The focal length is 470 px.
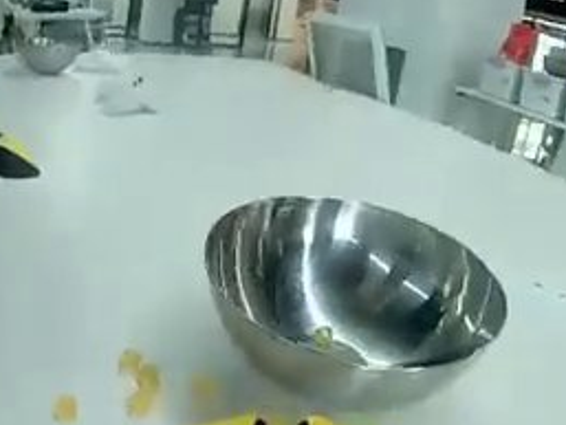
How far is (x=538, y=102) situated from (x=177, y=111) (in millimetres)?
2190

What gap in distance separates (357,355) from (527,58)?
2.705 metres

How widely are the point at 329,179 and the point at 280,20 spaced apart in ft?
19.798

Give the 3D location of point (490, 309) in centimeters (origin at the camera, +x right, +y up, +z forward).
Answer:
(13.6, -6.5, 28.0)

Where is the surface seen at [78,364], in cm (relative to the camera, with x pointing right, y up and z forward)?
(-13.9, -10.4, 28.2)

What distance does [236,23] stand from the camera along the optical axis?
615.7 centimetres

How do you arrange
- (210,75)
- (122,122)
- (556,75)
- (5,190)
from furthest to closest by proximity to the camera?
(556,75), (210,75), (122,122), (5,190)

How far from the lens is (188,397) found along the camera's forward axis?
27.9 centimetres

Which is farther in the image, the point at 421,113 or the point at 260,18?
the point at 260,18

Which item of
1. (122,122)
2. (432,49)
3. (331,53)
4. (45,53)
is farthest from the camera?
(432,49)

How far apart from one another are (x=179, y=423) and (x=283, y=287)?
131 millimetres

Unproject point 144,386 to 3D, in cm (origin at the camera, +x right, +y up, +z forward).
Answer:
(-9.1, -11.4, 28.0)

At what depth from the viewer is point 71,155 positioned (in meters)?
0.630

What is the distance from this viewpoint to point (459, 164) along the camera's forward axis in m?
0.924

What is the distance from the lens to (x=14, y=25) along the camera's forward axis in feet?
15.433

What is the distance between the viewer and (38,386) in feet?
0.839

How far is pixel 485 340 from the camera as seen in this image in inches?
10.04

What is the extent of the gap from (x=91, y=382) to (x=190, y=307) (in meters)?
0.114

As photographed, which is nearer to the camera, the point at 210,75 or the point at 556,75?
the point at 210,75

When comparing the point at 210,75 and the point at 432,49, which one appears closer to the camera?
the point at 210,75

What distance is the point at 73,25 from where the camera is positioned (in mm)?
4948

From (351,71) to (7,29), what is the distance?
206.05 inches

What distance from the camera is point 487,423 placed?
0.938 feet
